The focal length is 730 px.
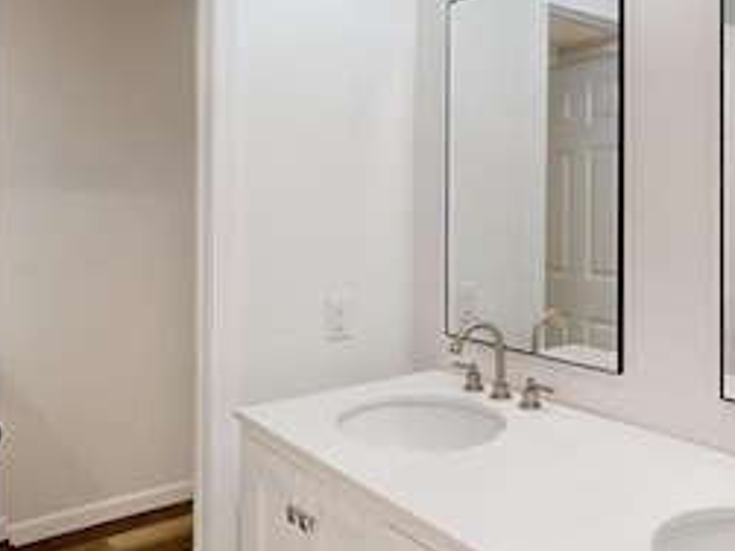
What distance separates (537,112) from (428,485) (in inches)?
35.9

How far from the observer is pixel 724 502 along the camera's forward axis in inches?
43.6

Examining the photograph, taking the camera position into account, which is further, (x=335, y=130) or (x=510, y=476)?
(x=335, y=130)

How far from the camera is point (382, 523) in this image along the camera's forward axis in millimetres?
1287

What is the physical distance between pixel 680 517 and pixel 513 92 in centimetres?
110

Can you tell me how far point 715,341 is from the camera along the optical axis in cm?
132

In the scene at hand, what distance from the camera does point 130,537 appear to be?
3.17 metres

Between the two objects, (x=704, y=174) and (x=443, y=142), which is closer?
(x=704, y=174)

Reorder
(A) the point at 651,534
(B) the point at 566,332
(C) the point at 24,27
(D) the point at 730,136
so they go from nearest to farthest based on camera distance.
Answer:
1. (A) the point at 651,534
2. (D) the point at 730,136
3. (B) the point at 566,332
4. (C) the point at 24,27

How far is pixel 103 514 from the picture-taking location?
3309mm

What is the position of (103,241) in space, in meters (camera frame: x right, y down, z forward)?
(-1.00, -0.16, 3.22)

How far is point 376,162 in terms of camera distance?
213 cm

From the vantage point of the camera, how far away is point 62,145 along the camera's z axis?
309cm

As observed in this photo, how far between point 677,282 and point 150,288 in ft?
7.99

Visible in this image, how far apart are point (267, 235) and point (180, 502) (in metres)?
1.88

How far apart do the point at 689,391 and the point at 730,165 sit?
46 cm

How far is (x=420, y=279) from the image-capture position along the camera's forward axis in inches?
85.7

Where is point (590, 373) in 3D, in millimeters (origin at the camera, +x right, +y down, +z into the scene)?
(518, 224, 1623)

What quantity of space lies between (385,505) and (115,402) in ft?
7.46

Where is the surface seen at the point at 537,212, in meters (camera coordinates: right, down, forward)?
(0.42, -0.16, 1.73)

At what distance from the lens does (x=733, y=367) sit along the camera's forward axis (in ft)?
4.22

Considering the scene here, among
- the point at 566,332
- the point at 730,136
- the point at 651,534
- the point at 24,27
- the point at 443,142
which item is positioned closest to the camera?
the point at 651,534

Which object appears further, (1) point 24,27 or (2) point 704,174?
(1) point 24,27
